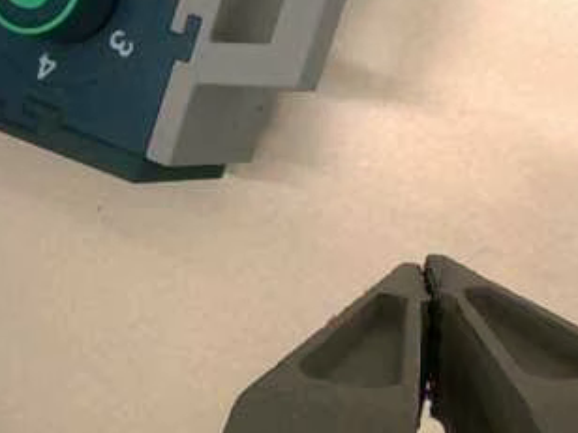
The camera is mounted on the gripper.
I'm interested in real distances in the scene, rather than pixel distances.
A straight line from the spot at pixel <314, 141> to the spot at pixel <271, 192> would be 3.1 cm long.
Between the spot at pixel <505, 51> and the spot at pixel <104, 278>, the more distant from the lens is the spot at pixel <104, 278>.
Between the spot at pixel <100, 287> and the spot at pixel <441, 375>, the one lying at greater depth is the spot at pixel <100, 287>.
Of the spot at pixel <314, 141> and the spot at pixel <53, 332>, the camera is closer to the spot at pixel <314, 141>.
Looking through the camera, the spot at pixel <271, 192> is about 36.8 cm away.
